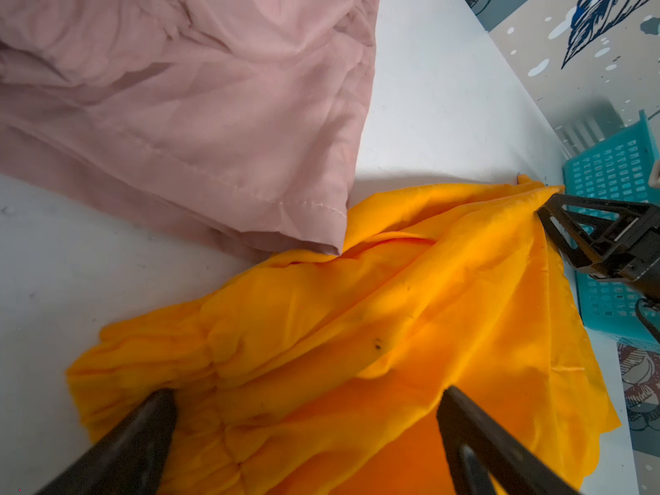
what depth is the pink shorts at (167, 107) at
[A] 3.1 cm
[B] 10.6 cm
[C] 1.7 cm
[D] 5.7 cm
B
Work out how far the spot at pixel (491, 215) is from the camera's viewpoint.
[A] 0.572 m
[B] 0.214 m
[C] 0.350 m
B
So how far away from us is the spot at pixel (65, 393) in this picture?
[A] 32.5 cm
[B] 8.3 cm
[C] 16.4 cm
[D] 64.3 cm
B
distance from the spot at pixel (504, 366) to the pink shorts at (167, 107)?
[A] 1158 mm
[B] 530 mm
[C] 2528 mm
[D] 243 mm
D
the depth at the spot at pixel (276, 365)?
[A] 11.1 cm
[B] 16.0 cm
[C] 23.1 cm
A
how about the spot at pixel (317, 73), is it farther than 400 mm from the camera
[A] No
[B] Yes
A
